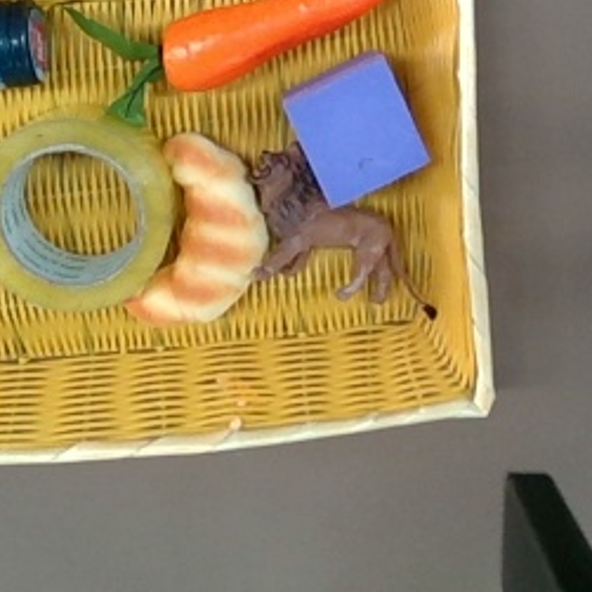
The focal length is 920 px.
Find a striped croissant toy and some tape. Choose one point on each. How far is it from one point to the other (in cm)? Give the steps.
Striped croissant toy: at (222, 239), depth: about 51.8 cm
Tape: at (55, 277), depth: about 51.7 cm
Difference across the image: about 9.7 cm
Depth difference = 51.8 - 51.7 = 0.1 cm
Total distance = sqrt(difference across the image^2 + depth difference^2) = sqrt(9.7^2 + 0.1^2) = 9.7 cm
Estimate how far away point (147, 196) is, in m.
0.501
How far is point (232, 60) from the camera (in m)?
0.494
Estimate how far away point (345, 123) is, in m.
0.487
